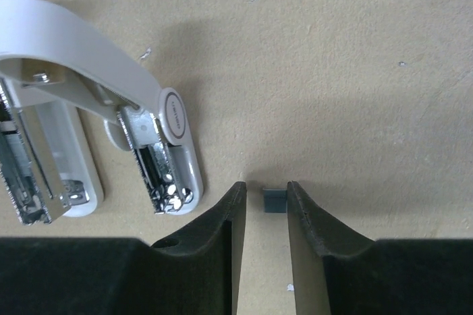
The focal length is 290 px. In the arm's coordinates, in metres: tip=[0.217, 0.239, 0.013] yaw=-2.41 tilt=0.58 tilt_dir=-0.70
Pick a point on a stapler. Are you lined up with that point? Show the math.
Stapler: at (50, 54)
Going straight down, the gripper lands at: (267, 183)
Gap right in the picture ≈ -0.048 m
Gap up in the picture ≈ 0.063 m
Picture right, in the arm's axes = (cos(yaw), sin(yaw)) = (cos(-2.41), sin(-2.41)) = (-0.744, -0.668)
Picture up, in the arm's axes = (-sin(yaw), cos(yaw)) = (0.668, -0.744)
Move = gap right × picture right + gap up × picture up = -0.048 × (-0.744, -0.668) + 0.063 × (0.668, -0.744) = (0.078, -0.015) m
Target = tip + move = (0.217, 0.239) + (0.078, -0.015) = (0.295, 0.224) m
Length of the move = √(0.078² + (-0.015)²) = 0.079 m
Lined up (within 0.02 m)? 0.079 ≥ 0.02, so no
